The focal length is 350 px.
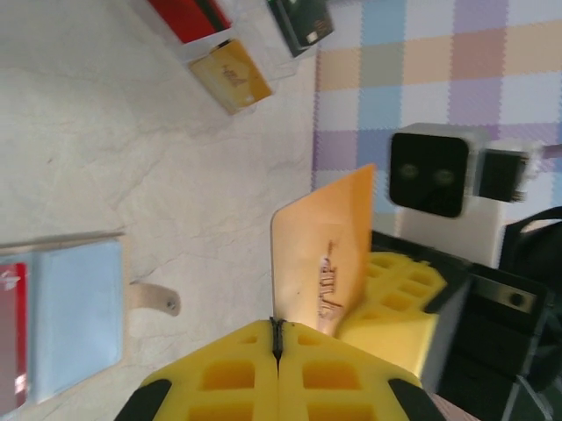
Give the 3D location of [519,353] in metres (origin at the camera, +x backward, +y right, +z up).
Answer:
(-0.151, 0.108, -0.063)

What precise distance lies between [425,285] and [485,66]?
2.167 feet

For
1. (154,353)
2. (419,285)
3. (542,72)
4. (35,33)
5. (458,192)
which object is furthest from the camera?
(542,72)

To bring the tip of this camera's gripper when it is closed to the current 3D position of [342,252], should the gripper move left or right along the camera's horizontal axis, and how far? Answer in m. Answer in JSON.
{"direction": "right", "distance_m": 0.021}

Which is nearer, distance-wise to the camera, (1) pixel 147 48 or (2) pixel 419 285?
(2) pixel 419 285

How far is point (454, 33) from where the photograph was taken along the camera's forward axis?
650 millimetres

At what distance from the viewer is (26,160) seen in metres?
0.207

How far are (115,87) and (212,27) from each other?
10.4 centimetres

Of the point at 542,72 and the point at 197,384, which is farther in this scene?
the point at 542,72

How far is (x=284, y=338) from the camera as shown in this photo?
7.8cm

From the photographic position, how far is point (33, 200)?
21.2cm

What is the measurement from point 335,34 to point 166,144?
58.1cm

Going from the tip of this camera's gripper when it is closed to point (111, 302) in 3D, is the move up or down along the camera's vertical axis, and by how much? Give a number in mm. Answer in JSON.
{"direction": "down", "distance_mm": 33}

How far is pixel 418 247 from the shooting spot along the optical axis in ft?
0.588

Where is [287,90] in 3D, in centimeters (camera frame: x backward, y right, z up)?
(-57.1, 1.9, 20.1)

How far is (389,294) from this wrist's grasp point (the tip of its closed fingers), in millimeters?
62

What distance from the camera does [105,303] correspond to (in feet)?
0.832

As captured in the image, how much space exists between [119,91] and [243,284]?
0.290m

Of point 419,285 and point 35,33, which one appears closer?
point 419,285

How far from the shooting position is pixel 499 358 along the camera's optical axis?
15.5cm

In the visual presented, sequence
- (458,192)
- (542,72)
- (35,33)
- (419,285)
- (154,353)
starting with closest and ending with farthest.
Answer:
(419,285)
(458,192)
(35,33)
(154,353)
(542,72)

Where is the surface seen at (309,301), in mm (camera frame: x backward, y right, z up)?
(-104, 10, -27)

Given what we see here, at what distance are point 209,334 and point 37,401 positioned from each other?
7.93 inches

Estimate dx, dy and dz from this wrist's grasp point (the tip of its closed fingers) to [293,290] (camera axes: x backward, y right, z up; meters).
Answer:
(-0.004, 0.004, 0.013)

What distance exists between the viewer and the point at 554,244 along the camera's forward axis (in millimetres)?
198

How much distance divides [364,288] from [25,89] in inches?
8.77

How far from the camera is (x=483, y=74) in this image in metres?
0.633
